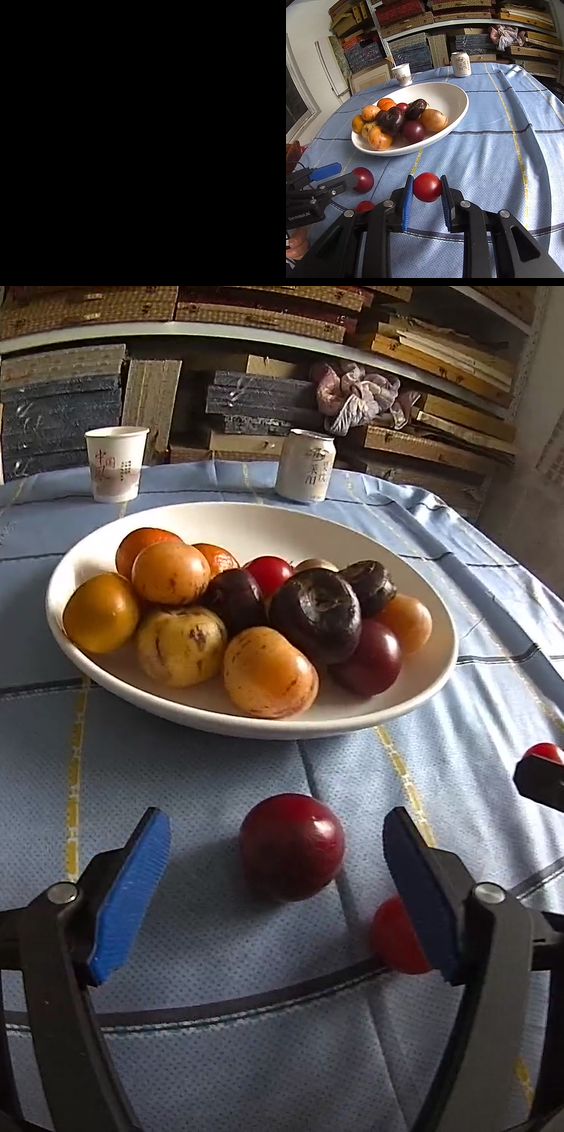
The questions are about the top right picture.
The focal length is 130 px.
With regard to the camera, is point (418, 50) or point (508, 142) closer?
point (508, 142)

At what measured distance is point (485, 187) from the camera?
0.14 m

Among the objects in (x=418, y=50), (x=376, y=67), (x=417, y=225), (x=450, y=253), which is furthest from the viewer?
(x=376, y=67)

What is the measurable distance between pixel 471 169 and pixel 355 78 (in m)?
1.63

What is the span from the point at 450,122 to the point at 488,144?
7.8 cm

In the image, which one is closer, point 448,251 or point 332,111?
point 448,251

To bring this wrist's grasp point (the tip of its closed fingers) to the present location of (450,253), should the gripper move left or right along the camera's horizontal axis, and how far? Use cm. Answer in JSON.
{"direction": "right", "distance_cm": 2.2}

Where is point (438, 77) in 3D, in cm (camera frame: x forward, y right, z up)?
(46.6, 5.3, 23.6)

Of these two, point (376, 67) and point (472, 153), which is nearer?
point (472, 153)

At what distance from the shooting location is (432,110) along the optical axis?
19.6cm

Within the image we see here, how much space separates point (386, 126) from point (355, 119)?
0.10 m

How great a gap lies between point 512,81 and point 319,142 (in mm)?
683

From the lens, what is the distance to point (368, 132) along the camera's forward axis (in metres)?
0.23

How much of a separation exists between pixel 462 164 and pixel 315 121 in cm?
147.6

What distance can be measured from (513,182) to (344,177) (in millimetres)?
204

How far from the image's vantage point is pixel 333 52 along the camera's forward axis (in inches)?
40.88

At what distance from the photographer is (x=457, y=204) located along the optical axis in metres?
0.07

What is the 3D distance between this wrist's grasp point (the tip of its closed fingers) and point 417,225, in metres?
0.06

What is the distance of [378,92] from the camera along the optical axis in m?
0.54

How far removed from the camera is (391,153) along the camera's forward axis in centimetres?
17.9

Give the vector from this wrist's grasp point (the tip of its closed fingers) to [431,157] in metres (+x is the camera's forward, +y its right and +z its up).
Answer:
(0.070, 0.006, 0.015)

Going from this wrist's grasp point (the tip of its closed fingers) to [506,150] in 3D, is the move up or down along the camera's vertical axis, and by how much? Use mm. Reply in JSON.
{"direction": "up", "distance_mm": 28}

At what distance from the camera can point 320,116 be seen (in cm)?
107.3

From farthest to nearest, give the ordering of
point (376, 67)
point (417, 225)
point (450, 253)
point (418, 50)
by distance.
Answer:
point (376, 67) > point (418, 50) > point (417, 225) > point (450, 253)

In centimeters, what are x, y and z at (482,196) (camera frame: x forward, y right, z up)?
(13.3, 6.7, -6.7)

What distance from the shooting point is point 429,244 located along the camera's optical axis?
0.11 metres

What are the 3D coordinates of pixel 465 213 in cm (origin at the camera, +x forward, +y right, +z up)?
(6.6, 2.4, -4.4)
